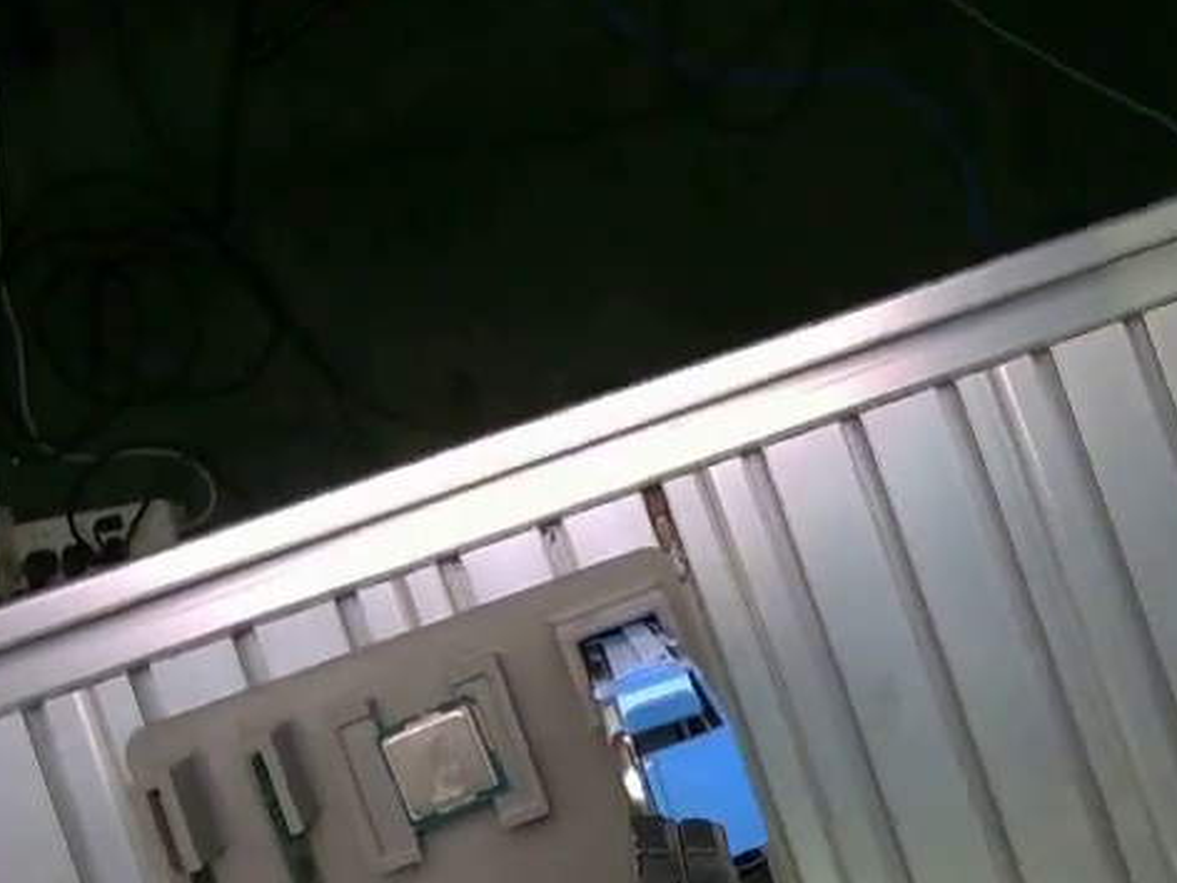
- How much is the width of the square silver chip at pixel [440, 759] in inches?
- Close to 1.4 inches.
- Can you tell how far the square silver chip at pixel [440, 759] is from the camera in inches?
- Depth: 13.5 inches.
